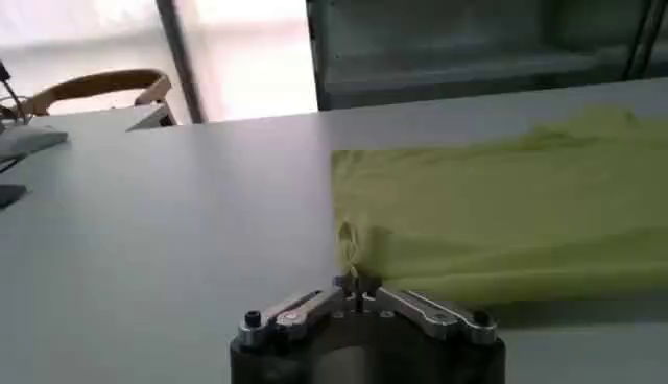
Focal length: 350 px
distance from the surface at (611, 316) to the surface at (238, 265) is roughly 26.4 cm
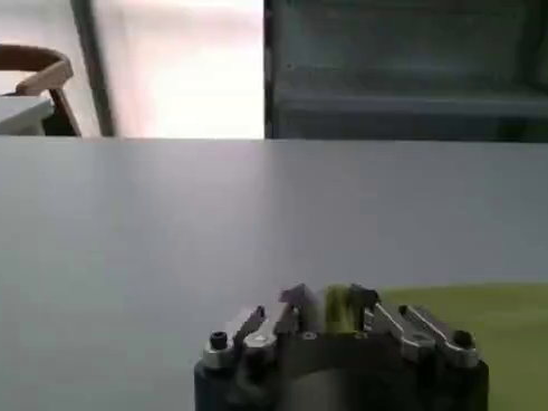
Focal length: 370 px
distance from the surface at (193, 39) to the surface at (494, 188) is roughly 137.6 cm
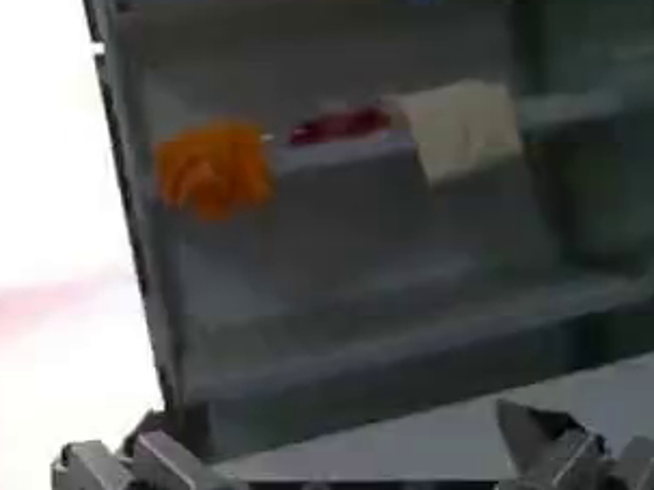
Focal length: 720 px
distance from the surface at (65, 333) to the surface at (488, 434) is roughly 131.9 cm
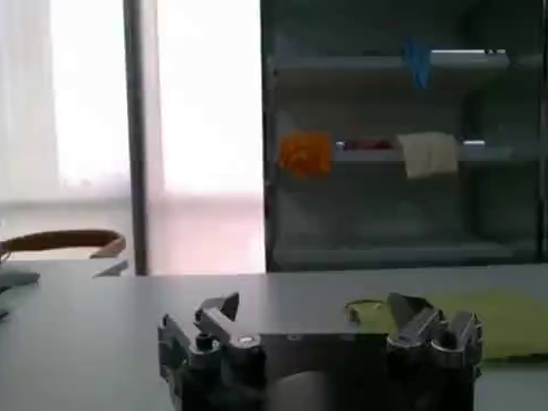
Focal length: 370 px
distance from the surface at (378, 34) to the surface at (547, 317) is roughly 152.8 cm
